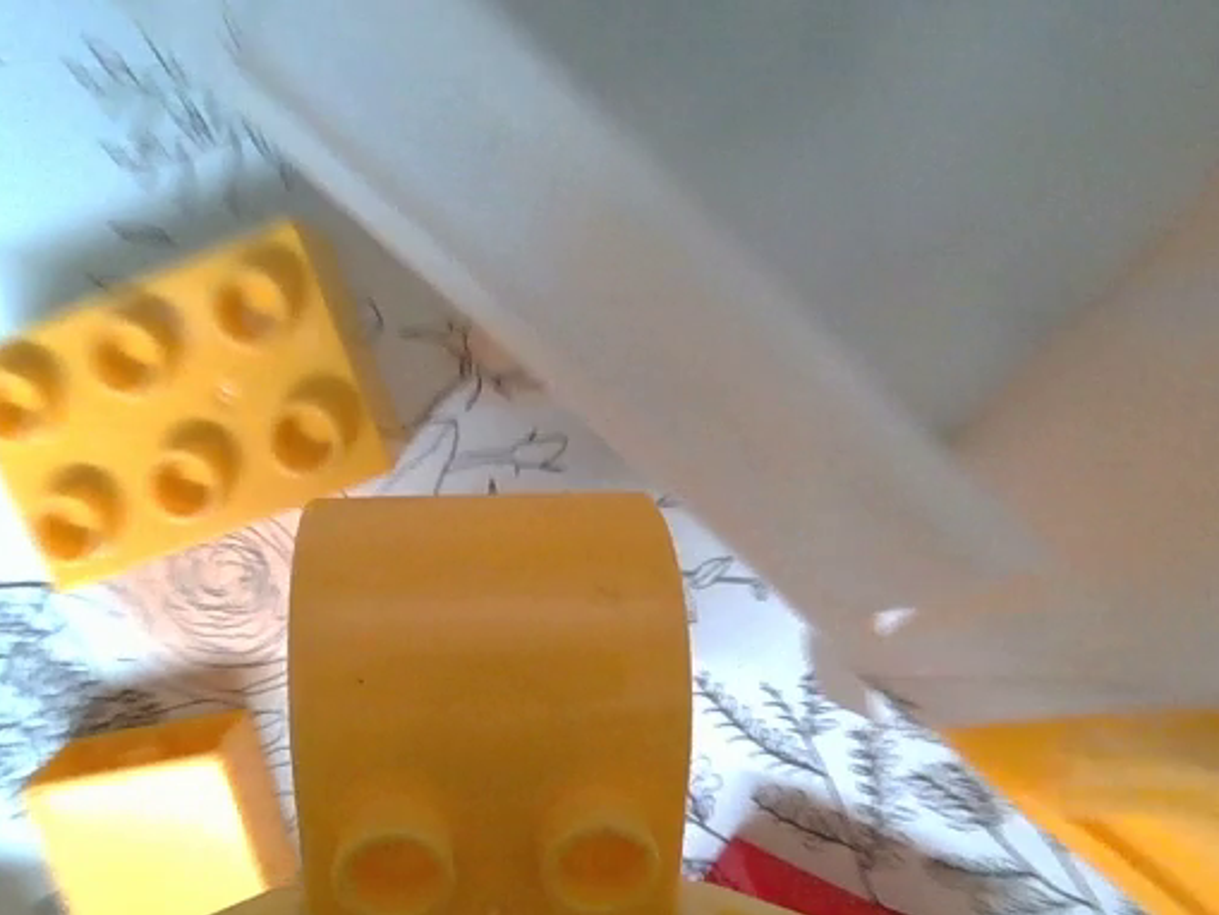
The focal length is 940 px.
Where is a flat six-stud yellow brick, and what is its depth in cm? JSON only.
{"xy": [173, 396], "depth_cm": 11.3}
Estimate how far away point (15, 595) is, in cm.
14.2
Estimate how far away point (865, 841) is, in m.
0.150
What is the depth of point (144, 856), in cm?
13.6
